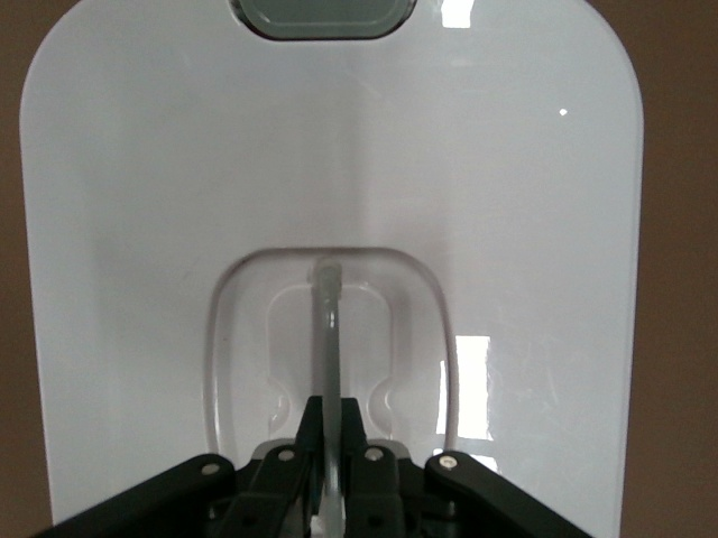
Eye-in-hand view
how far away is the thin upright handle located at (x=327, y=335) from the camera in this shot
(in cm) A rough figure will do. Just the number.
16
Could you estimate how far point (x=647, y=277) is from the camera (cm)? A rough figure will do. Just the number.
18
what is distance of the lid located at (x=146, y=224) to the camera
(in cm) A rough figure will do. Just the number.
16
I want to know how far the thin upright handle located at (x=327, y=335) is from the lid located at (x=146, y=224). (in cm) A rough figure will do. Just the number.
8
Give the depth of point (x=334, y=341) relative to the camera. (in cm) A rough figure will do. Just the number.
16
